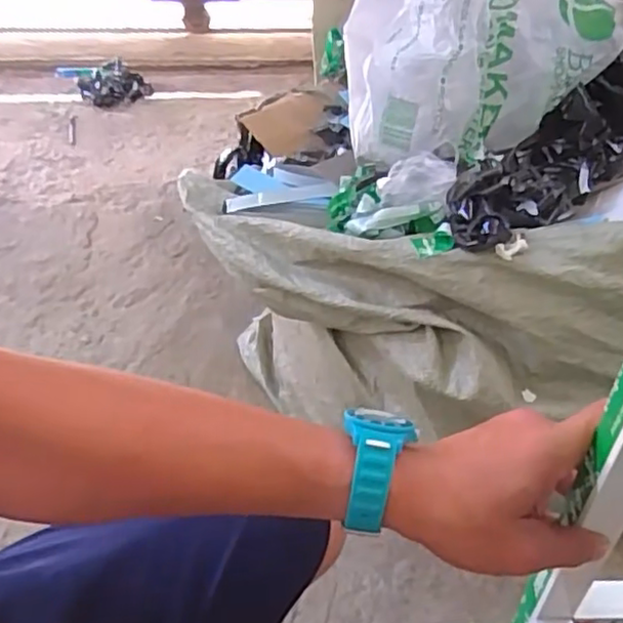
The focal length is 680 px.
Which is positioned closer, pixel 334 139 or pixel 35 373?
pixel 35 373

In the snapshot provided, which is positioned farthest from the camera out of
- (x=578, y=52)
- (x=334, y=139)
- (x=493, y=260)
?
(x=334, y=139)

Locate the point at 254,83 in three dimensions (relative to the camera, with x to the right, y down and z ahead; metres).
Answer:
(-0.140, -0.571, 1.682)

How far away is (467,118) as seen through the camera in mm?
699

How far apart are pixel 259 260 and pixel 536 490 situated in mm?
458

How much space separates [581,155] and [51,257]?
2.873 feet

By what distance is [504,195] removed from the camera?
25.38 inches

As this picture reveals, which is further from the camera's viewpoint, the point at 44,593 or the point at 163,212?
the point at 163,212

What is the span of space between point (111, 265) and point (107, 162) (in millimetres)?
360

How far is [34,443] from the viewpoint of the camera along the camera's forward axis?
0.341 m

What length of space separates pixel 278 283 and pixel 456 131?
0.823 ft

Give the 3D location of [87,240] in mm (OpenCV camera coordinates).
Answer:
(-382, -126, 1212)

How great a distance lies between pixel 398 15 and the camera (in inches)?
27.63

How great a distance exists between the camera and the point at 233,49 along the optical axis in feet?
5.970

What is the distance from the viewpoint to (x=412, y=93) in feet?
2.267

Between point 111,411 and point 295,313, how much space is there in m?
0.417

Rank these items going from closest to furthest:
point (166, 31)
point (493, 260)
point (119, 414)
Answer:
1. point (119, 414)
2. point (493, 260)
3. point (166, 31)

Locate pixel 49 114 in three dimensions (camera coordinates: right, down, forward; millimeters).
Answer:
(-609, -466, 1636)

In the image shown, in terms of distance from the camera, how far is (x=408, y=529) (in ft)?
1.190

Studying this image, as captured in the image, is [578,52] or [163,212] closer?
[578,52]

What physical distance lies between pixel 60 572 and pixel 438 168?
1.505 ft

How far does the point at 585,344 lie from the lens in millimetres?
592

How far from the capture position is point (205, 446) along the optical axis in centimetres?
35.2
